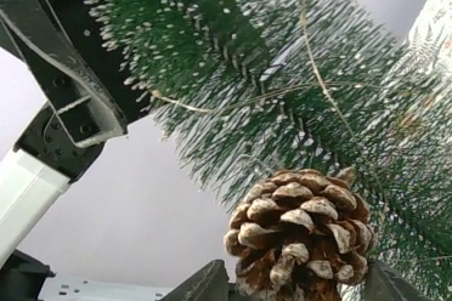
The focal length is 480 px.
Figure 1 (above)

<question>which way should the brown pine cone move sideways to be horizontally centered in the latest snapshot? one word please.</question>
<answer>left</answer>
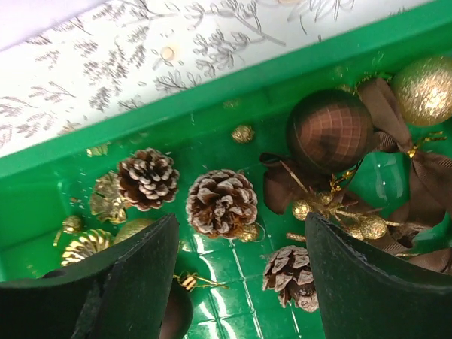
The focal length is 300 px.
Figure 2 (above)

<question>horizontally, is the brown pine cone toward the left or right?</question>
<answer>left</answer>
